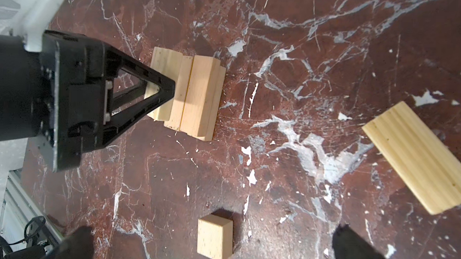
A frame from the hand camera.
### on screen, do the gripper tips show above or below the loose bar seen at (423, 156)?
below

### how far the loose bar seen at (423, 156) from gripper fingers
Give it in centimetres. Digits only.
14.5

